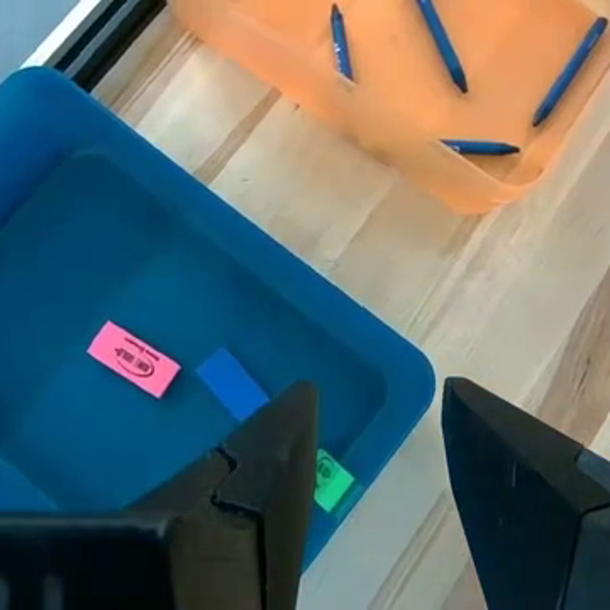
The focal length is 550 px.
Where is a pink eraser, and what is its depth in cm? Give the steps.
Pixel: (119, 349)
Opposite edges: (97, 336), (169, 382)
Size in pixels = √((169 − 97)² + (382 − 336)²) = 85 px
Physical size ≈ 4.8 cm
Depth = focal length × physical size ÷ size in pixels = 550 × 4.8 ÷ 85 = 31.1 cm
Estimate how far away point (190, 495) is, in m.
0.062
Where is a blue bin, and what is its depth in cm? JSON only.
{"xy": [48, 236], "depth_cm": 31.7}
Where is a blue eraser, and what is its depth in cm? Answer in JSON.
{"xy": [227, 380], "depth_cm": 30.1}
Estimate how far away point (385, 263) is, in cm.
32.3
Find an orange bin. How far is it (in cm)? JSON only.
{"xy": [397, 73], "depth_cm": 34.3}
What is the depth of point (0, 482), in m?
0.285
